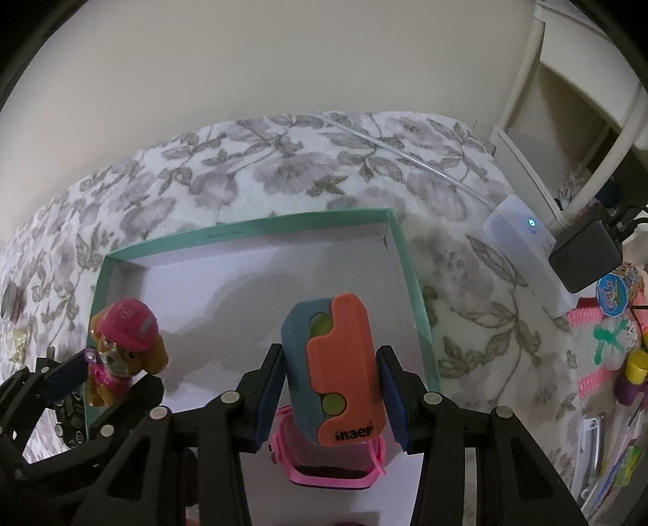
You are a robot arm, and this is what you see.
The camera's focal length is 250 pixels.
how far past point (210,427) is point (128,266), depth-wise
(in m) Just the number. 0.098
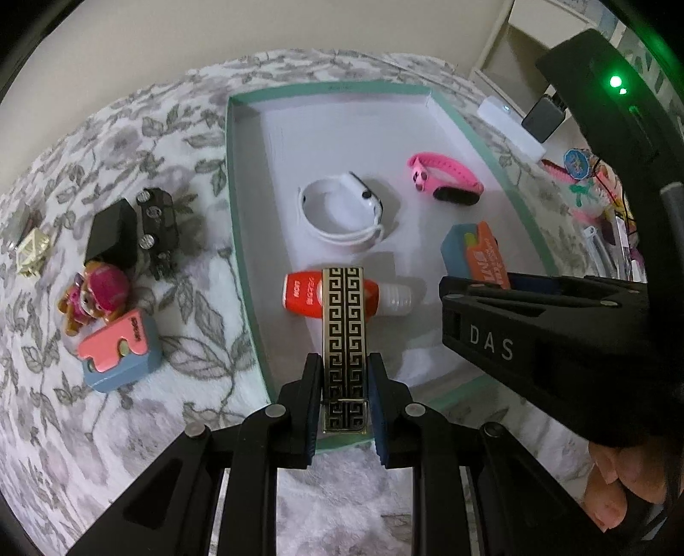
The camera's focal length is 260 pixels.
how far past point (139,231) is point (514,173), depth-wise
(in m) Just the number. 0.074
